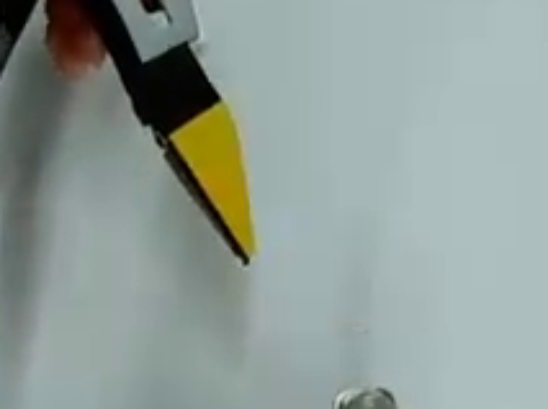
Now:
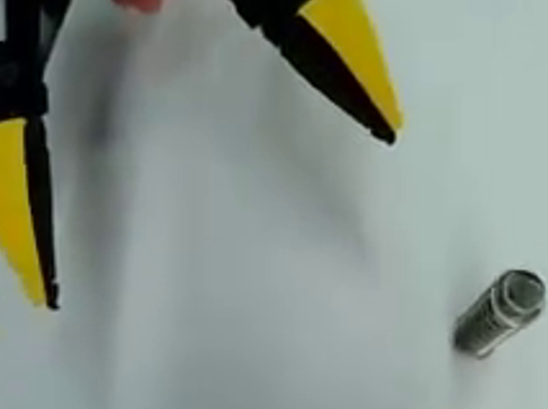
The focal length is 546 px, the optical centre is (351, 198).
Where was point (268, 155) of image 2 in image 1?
[174, 225]
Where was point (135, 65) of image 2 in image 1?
[71, 109]
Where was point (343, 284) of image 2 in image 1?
[220, 360]
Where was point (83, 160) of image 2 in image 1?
[10, 206]
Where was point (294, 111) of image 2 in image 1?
hidden
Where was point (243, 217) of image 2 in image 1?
[142, 283]
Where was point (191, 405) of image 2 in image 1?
out of view
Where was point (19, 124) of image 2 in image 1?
out of view
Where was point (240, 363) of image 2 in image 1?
out of view
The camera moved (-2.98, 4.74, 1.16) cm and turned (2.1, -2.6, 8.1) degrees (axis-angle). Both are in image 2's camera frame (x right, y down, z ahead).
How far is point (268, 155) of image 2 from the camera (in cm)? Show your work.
Same point in image 1: (174, 225)
Lens distortion: too large to triangulate
Depth by eye: about 21.9 cm
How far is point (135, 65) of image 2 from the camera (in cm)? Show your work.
Same point in image 1: (71, 109)
Lens distortion: too large to triangulate
Depth by eye: about 24.1 cm
